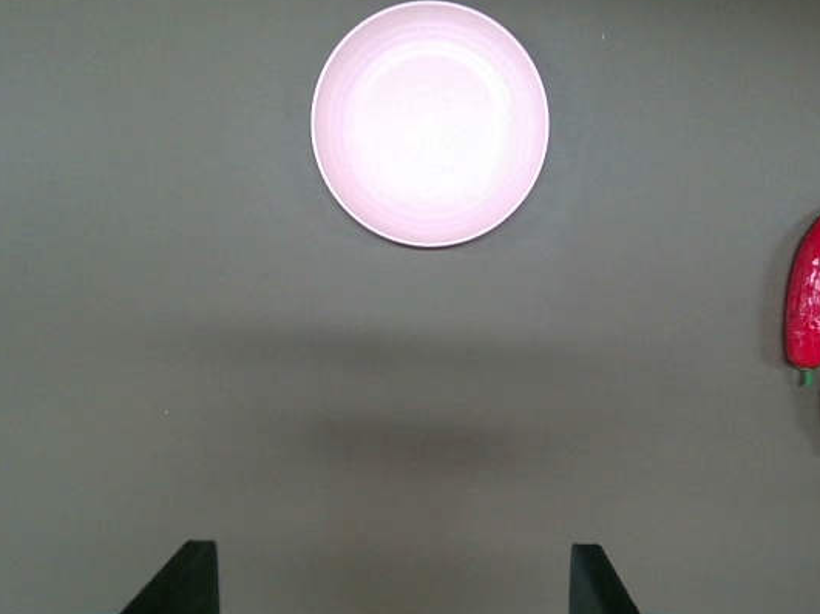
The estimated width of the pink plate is 7.8 in.
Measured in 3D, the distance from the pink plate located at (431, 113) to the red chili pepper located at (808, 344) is 15.6 in.
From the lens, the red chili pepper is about 21.2 in away.
